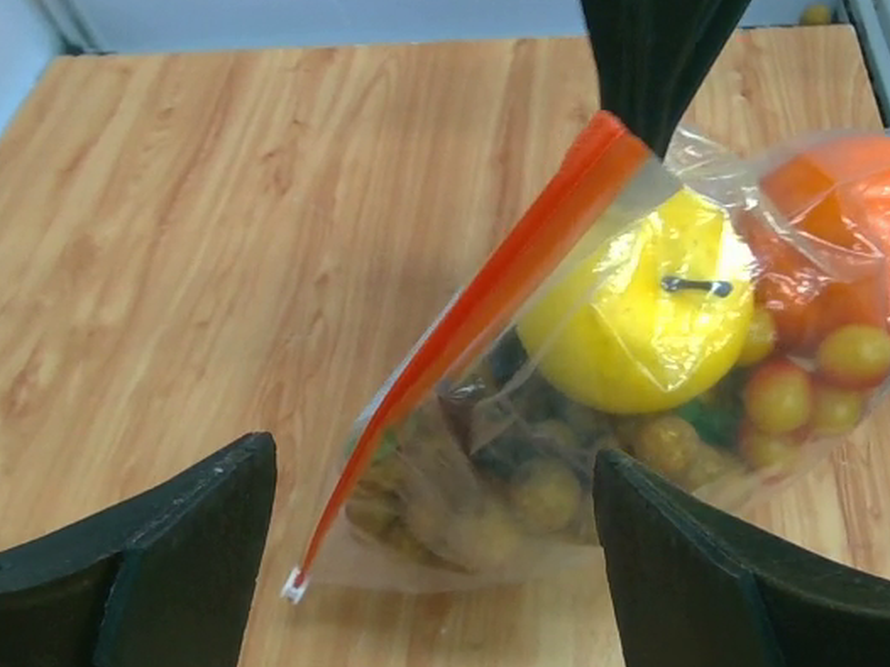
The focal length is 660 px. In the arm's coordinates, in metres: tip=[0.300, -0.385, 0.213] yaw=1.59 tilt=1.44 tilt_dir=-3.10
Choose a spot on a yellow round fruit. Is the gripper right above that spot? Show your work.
Yellow round fruit: pixel (637, 300)
Going straight down, the gripper lands at: (505, 634)
Offset right in the image ≈ 0.057 m
Offset up in the image ≈ 0.069 m
Image right, in the arm's axes = (cos(yaw), sin(yaw)) = (cos(1.59), sin(1.59)) = (-0.019, 1.000)
Image up, in the arm's axes = (-sin(yaw), cos(yaw)) = (-1.000, -0.019)
Move = offset right × image right + offset up × image up = 0.057 × (-0.019, 1.000) + 0.069 × (-1.000, -0.019) = (-0.070, 0.056) m
Goal = tip + move = (0.300, -0.385) + (-0.070, 0.056) = (0.230, -0.329) m
Distance to move = √((-0.070)² + 0.056²) = 0.090 m
Lined up (within 0.02 m)? 0.090 ≥ 0.02, so no
